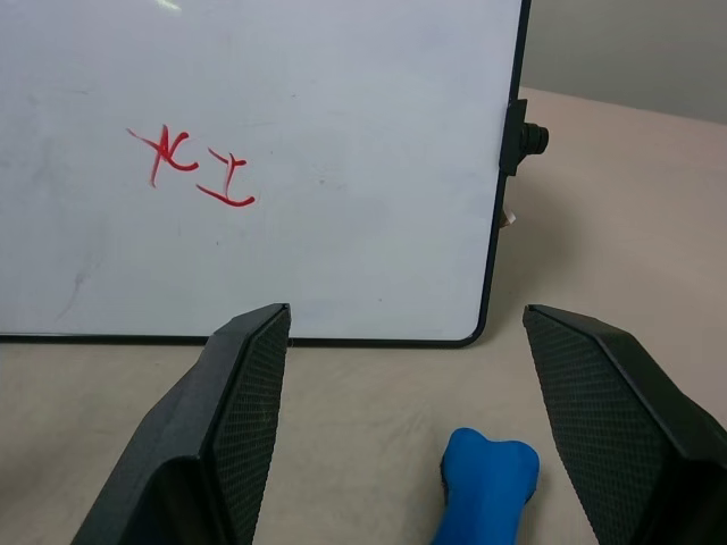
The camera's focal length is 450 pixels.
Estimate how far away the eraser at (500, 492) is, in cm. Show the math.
Physical span ≈ 3.2 cm
Endpoints: (444, 485), (531, 496)
Span in the image = √((531 − 444)² + (496 − 485)²) = 88 px
Distance = focal length × physical span / span in the image = 450 × 3.2 / 88 = 16.4 cm
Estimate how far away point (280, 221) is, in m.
0.210
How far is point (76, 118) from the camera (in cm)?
18.5
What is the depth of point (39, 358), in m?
0.202
